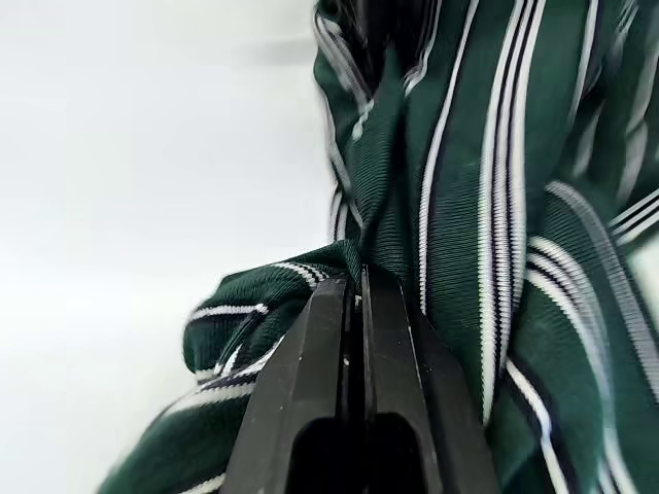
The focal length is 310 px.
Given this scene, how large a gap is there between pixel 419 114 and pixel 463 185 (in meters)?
0.032

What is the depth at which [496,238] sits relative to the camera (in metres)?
0.078

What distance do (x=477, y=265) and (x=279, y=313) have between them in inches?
2.18

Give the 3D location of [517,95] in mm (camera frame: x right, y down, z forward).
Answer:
(55, -52, 96)

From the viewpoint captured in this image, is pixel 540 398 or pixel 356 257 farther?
pixel 356 257

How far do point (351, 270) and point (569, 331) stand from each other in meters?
0.057

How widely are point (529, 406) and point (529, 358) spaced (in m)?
0.010

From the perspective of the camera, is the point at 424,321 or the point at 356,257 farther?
the point at 356,257

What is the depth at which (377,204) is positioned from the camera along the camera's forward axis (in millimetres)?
101

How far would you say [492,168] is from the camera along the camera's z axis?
0.090 meters

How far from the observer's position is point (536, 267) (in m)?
0.081

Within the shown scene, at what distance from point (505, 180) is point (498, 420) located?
61 millimetres

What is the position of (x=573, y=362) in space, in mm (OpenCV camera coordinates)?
(53, 22, 71)

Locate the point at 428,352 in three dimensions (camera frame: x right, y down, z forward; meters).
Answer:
(0.018, 0.017, 0.062)

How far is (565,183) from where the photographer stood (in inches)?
3.65

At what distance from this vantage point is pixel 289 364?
2.37 inches

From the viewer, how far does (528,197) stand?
0.083 metres

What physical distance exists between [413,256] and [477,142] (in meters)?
0.042

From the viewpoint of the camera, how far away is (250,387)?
0.228 ft

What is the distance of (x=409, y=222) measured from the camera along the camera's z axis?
9.6 cm
